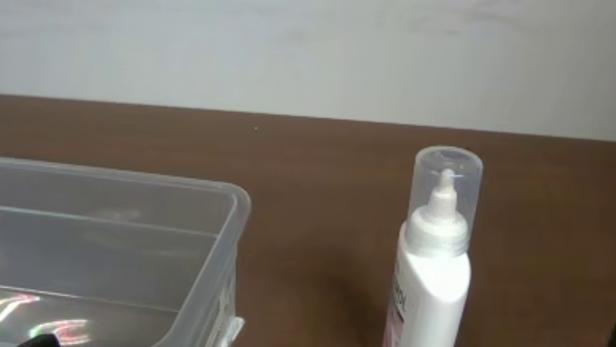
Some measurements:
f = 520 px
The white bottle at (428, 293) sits 23.2 centimetres from the camera.
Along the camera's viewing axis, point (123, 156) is 52.7 centimetres out.
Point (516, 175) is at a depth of 52.3 centimetres.
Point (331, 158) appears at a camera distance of 54.4 centimetres.
